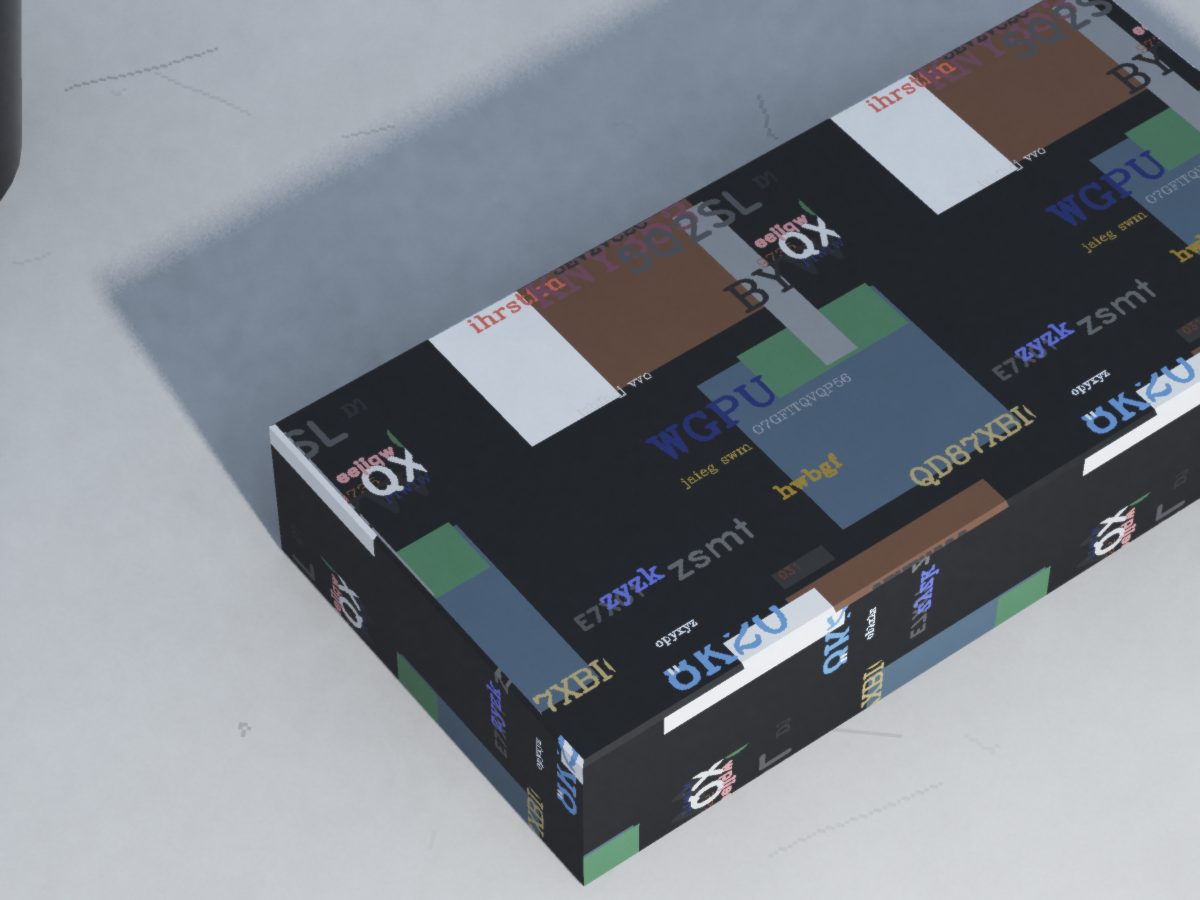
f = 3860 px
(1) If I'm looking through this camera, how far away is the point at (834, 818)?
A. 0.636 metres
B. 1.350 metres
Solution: A
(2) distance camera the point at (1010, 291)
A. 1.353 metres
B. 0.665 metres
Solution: B
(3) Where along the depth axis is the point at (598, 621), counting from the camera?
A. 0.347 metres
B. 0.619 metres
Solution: B
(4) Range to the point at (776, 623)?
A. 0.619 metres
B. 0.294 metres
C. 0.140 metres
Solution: A
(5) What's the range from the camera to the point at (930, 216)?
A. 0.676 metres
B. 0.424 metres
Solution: A
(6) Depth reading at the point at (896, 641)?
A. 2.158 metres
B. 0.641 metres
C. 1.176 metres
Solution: B
